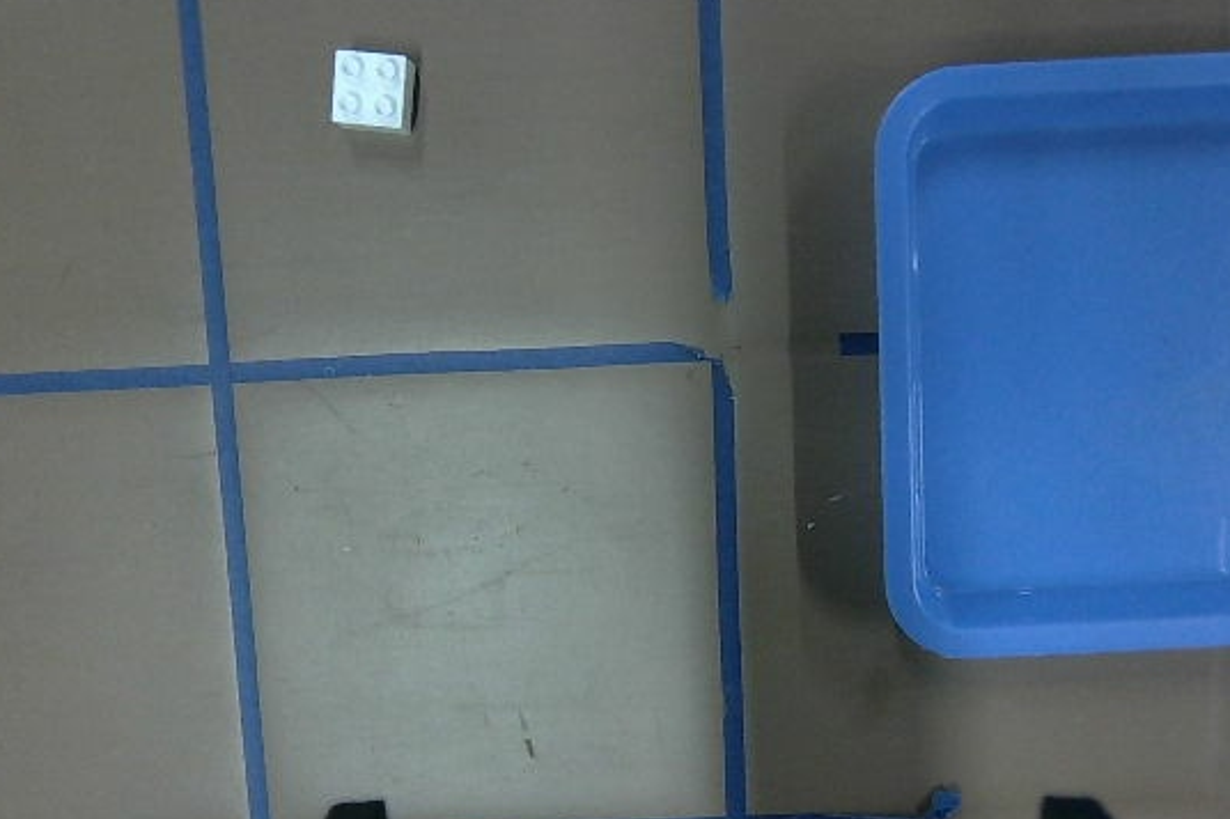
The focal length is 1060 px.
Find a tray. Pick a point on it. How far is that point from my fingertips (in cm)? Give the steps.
Where the fingertips would meet: pixel (719, 810), depth: about 16.0 cm
Tray: pixel (1123, 246), depth: about 49.8 cm
Forward = object depth - fingertip depth = 49.8 - 16.0 = 33.8 cm
Right of the fingertips: about 21.5 cm
Down from the fingertips: about -14.3 cm
Distance = sqrt(forward^2 + right^2 + down^2) = sqrt(33.8^2 + 21.5^2 + (-14.3)^2) = 42.5 cm
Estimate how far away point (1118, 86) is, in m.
0.461
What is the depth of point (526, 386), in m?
0.512
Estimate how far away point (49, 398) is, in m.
0.516
